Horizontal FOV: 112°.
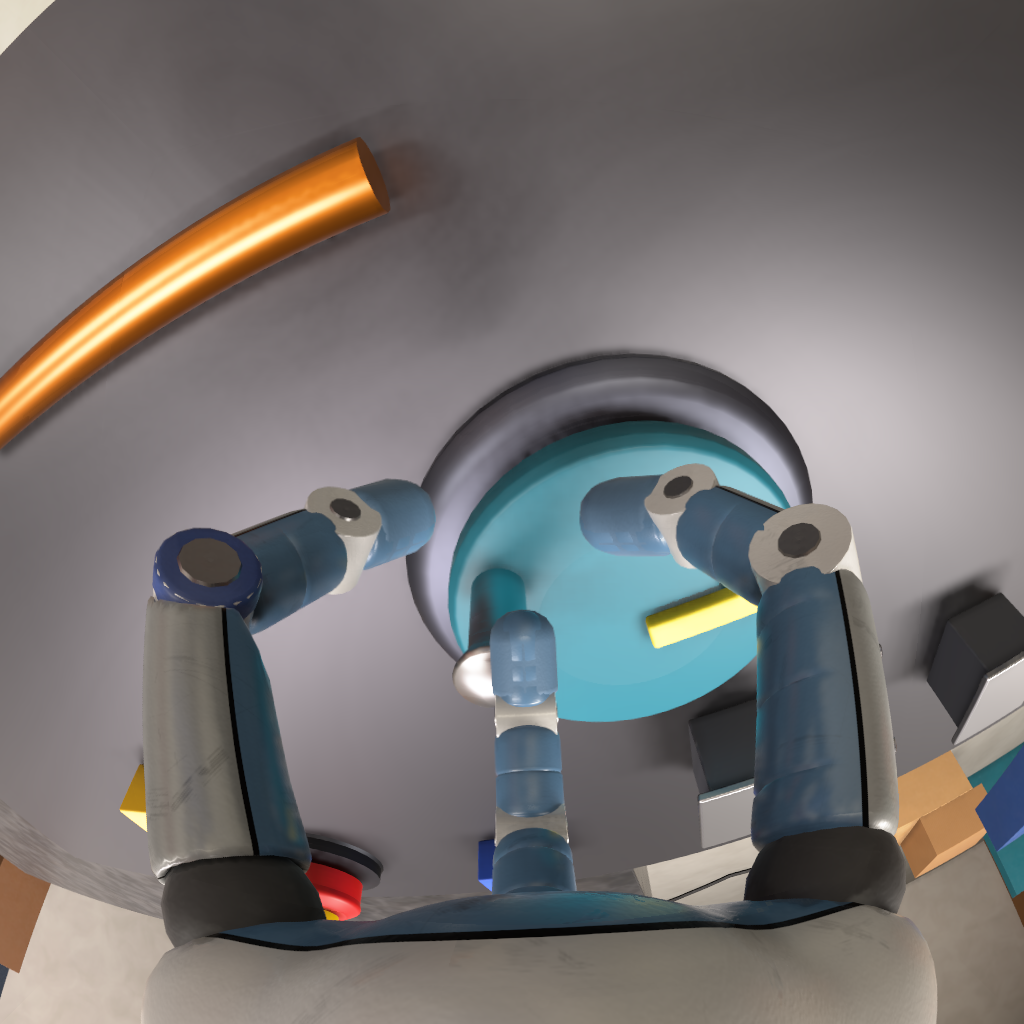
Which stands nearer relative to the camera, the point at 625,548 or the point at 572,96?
the point at 625,548

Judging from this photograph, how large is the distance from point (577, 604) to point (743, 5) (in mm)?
240

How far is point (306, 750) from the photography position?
306mm

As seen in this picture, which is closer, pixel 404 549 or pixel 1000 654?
pixel 404 549

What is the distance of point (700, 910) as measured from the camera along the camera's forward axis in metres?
0.030

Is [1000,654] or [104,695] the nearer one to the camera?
[1000,654]

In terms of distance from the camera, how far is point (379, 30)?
0.120 metres

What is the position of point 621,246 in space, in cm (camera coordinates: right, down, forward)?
(3.8, -9.2, 16.4)

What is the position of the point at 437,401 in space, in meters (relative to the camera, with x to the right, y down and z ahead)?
(-0.028, -0.041, 0.192)

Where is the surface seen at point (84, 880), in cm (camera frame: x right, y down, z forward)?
(-94.8, 81.7, 68.0)

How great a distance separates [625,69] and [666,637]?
21.1cm

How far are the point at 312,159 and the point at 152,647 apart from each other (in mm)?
144

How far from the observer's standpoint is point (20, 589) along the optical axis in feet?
0.779

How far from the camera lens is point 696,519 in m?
0.094

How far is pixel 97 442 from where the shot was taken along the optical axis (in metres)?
0.192

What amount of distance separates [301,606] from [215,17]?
8.27 inches

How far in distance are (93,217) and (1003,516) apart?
1.650 ft

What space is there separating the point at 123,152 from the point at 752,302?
25.3 cm

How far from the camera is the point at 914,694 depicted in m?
0.312

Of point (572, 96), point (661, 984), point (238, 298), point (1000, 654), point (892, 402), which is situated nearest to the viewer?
point (661, 984)

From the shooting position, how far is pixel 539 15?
0.120 meters

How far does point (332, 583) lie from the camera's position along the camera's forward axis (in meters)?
0.095

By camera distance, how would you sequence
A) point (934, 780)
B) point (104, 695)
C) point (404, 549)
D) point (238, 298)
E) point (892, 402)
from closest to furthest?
1. point (404, 549)
2. point (238, 298)
3. point (892, 402)
4. point (104, 695)
5. point (934, 780)
